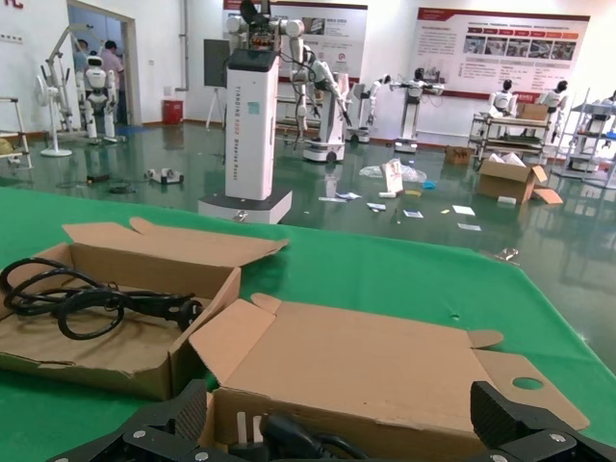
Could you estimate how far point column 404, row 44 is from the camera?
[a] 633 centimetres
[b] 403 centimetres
a
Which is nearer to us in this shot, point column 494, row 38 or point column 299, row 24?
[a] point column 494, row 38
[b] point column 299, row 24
b
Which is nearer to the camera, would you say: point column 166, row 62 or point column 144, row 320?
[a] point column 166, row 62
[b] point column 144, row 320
b
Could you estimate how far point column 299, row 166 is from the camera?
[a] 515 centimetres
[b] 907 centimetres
a
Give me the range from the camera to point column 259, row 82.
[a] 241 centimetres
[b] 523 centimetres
a
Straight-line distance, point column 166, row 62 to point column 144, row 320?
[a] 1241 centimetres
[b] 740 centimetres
b
